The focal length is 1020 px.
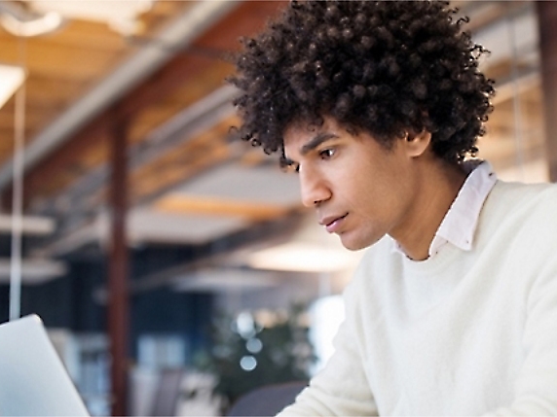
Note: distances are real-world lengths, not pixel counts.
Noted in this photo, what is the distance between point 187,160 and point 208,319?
3.45 feet

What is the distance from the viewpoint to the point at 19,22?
4.48 meters

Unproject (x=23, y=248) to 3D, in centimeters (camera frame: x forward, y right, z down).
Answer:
(466, -116, 18)

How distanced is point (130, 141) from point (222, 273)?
147 centimetres

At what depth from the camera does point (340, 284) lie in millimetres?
6197

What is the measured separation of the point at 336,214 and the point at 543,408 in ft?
1.47

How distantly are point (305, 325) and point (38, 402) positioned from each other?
4.42 meters

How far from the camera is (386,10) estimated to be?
1.43 m

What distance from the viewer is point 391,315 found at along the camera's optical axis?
57.8 inches

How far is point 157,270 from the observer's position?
21.5 ft

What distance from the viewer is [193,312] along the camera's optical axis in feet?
22.1

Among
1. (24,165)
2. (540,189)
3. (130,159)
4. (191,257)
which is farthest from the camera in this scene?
(191,257)

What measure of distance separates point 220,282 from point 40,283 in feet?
6.60

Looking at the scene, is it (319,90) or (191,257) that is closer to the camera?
(319,90)

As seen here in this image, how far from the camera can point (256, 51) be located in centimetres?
151

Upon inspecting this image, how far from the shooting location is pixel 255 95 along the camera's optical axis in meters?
1.51

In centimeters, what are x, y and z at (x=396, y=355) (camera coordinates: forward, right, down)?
(144, 17, 21)

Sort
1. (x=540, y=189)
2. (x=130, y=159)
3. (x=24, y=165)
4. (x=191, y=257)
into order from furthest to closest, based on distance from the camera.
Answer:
(x=191, y=257)
(x=130, y=159)
(x=24, y=165)
(x=540, y=189)

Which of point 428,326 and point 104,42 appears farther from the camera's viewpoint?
point 104,42

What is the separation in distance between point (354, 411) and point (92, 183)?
420 centimetres

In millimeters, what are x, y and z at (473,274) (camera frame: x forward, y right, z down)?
(1293, 248, 84)

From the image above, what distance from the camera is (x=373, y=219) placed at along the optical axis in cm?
138

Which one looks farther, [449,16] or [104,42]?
[104,42]
